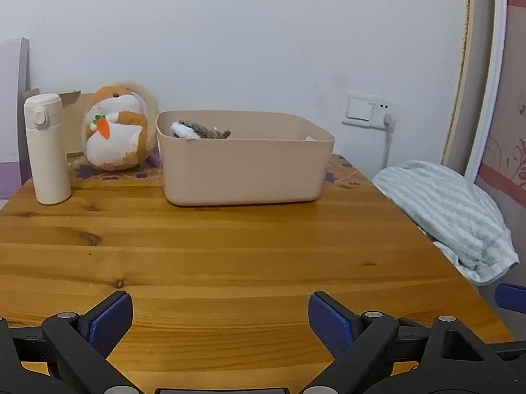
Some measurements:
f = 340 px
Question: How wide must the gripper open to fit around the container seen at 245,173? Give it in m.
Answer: 0.276 m

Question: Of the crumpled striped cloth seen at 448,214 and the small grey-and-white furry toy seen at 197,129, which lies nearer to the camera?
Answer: the small grey-and-white furry toy

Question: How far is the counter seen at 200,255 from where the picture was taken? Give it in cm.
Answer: 43.8 cm

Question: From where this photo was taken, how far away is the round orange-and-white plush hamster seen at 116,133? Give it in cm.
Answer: 60.0 cm

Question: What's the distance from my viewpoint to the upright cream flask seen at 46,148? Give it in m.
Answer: 0.480 m

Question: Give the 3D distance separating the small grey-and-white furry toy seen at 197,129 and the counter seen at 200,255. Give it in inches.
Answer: 7.1 in

